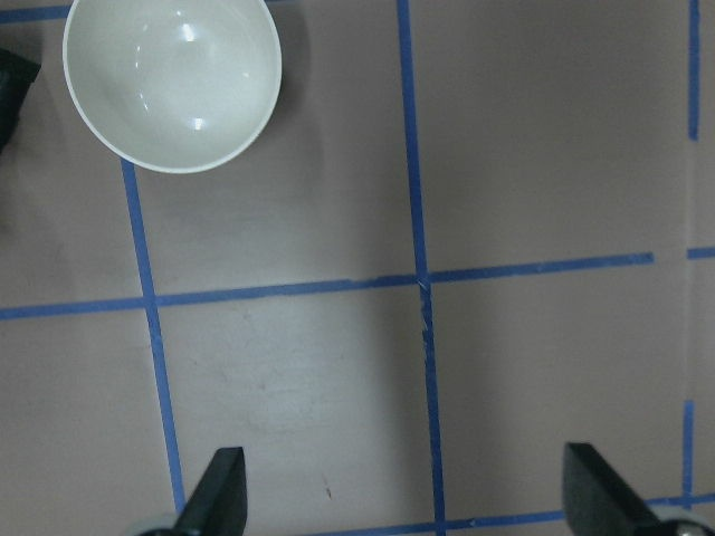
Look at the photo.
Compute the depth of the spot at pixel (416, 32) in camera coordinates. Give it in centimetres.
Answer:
Roughly 42.5 cm
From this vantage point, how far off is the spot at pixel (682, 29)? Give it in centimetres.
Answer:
Roughly 43.0 cm
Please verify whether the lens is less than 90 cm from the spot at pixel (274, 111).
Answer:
Yes
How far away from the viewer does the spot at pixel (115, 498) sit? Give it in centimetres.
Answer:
Roughly 48.0 cm
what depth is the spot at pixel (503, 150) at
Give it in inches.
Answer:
Roughly 17.4 in
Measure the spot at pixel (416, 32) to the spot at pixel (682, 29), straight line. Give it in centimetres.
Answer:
Roughly 22.3 cm
